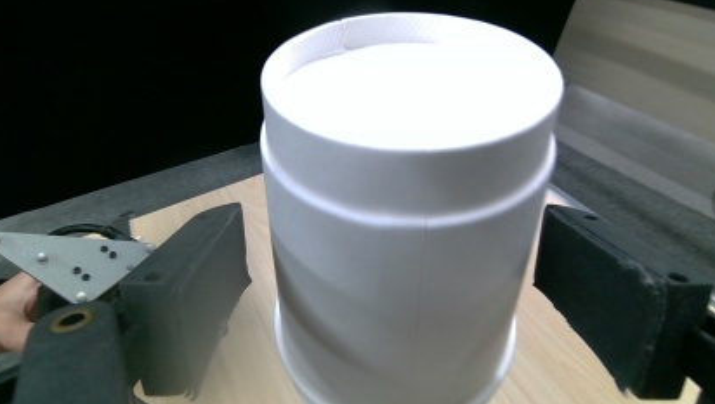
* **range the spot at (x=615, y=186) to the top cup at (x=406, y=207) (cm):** 176.8
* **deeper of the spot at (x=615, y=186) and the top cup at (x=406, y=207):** spot at (x=615, y=186)
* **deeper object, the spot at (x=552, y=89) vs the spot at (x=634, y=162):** spot at (x=634, y=162)
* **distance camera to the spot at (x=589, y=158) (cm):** 163.9
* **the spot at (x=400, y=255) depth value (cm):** 7.5
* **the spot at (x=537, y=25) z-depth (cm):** 120.9
